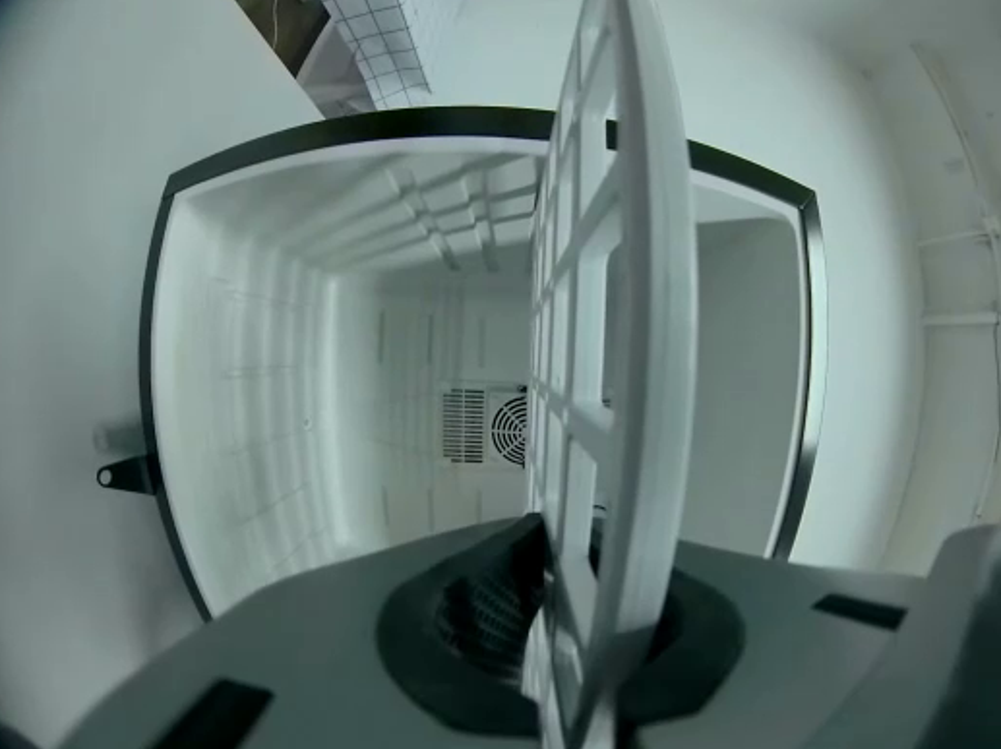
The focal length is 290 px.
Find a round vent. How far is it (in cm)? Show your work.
Pixel: (512, 417)
Endpoints: (508, 401), (508, 459)
Apparent size = 459 - 401 = 58 px
True size ≈ 6.8 cm
Depth = focal length · true size / apparent size = 290 · 6.8 / 58 = 34.0 cm
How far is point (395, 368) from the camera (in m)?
0.32
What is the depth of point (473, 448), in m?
0.33
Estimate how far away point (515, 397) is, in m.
0.33
